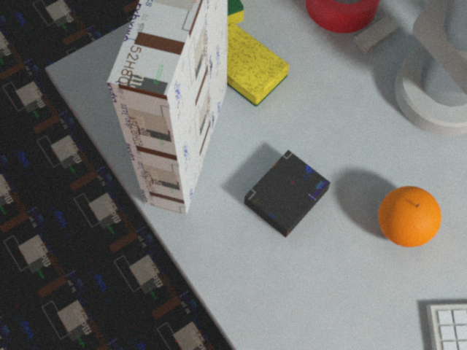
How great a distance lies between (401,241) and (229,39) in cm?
37.8

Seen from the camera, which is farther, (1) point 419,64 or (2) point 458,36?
(1) point 419,64

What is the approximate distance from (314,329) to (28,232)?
970mm

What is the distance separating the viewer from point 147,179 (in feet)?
2.678

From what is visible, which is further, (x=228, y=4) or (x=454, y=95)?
(x=228, y=4)

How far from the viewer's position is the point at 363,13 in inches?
38.56

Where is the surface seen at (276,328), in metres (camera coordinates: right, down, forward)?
(0.054, 0.193, 0.844)

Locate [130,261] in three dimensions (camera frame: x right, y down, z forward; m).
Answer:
(-0.242, 0.204, 1.585)

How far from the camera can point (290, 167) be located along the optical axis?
898 millimetres

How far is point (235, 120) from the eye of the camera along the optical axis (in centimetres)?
95.7

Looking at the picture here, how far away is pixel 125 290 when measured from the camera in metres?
1.558

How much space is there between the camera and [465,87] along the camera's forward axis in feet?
2.724

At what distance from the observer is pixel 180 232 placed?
0.891 m

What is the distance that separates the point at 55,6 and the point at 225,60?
3.697ft

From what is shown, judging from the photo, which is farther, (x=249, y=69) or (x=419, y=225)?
(x=249, y=69)

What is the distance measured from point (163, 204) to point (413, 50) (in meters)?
0.421

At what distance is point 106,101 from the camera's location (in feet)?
3.172

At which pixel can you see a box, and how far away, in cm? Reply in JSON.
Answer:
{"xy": [287, 193], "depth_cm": 88.3}
